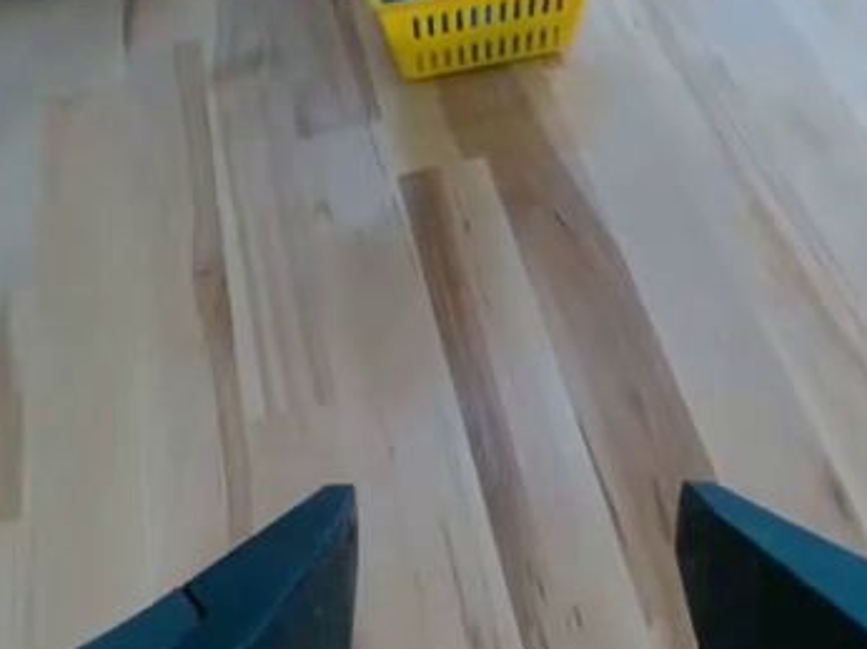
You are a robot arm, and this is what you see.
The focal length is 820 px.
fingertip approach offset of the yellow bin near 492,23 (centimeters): 33.9
